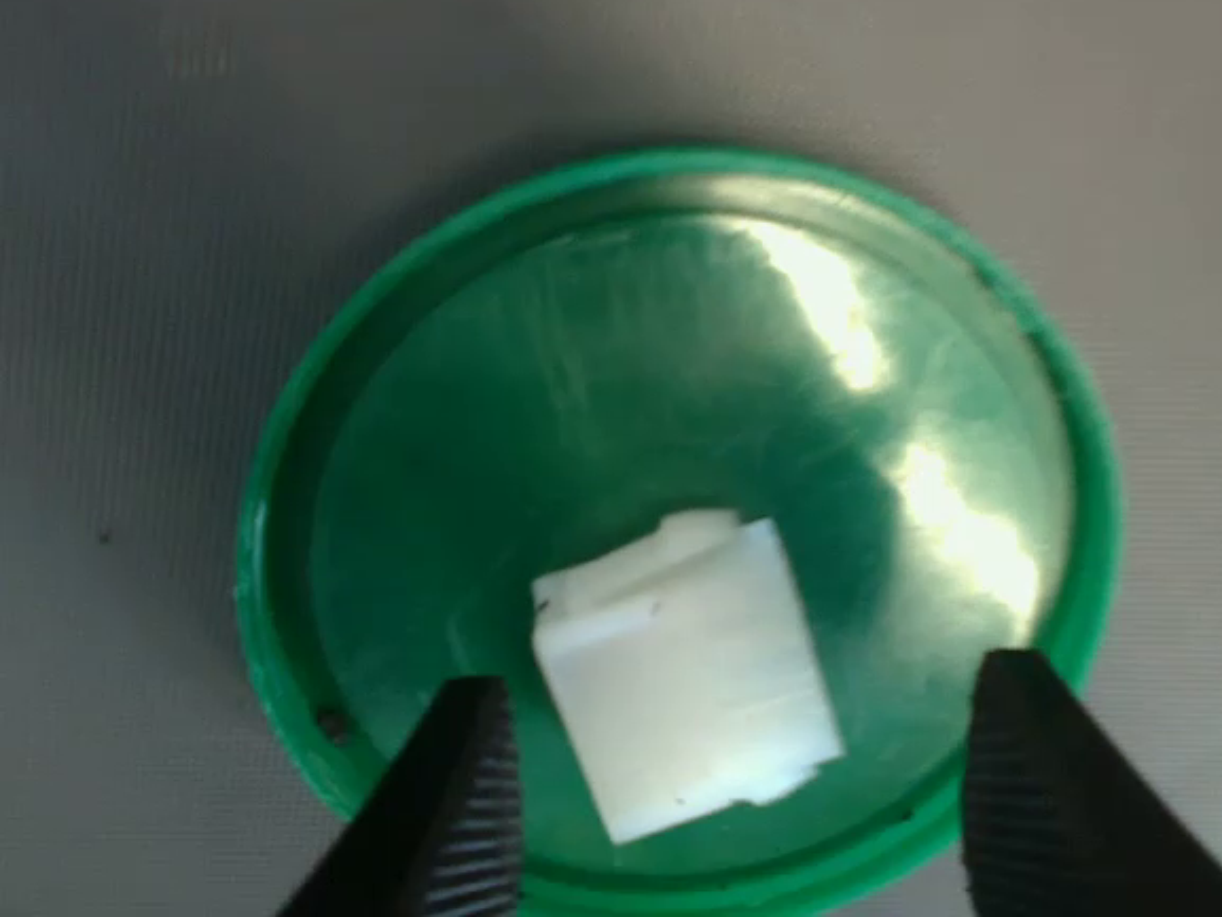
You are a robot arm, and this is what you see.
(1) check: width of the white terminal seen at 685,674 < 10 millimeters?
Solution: No.
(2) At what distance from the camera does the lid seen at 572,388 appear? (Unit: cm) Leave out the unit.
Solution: 12.4
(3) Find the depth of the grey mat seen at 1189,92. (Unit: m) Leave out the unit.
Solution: 0.122
